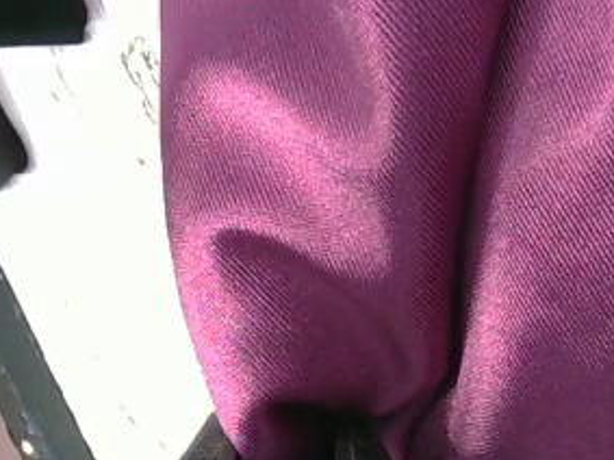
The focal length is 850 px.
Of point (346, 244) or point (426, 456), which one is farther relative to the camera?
point (426, 456)

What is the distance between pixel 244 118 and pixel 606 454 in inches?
2.44

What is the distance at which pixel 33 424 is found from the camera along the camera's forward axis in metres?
0.404

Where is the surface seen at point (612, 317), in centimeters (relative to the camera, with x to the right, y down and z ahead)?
(3.5, 1.0, 9.6)

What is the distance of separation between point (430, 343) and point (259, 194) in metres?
0.030

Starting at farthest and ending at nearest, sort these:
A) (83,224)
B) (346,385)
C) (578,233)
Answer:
(83,224), (346,385), (578,233)

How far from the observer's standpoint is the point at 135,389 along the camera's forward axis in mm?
262

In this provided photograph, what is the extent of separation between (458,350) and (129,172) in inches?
4.61

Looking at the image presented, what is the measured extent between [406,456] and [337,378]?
0.078 feet

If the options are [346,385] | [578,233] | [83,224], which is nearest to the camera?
[578,233]

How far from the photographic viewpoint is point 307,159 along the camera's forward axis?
10.5cm

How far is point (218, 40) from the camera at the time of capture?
11.2 cm

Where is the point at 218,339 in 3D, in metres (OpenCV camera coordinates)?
(-0.012, 0.015, 0.116)

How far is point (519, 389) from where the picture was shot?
0.355 feet

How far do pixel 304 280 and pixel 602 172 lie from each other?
0.129 feet

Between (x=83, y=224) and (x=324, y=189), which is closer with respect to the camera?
(x=324, y=189)

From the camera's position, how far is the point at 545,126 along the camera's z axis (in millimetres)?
95

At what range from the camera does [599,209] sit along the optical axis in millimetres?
93

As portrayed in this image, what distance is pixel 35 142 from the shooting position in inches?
10.33

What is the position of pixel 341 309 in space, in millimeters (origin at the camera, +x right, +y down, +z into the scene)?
(5, 10, 110)

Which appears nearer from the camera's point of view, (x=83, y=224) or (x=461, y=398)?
(x=461, y=398)

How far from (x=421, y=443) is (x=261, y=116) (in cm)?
5.5

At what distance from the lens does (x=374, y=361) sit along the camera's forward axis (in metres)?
0.114
